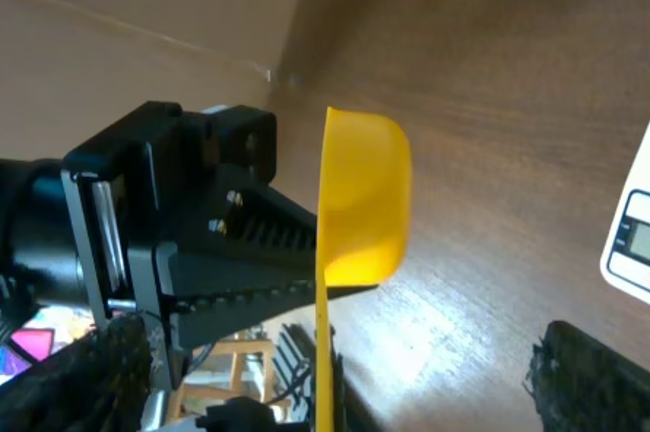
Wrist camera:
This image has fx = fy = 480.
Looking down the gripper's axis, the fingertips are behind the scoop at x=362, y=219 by 5.4cm.
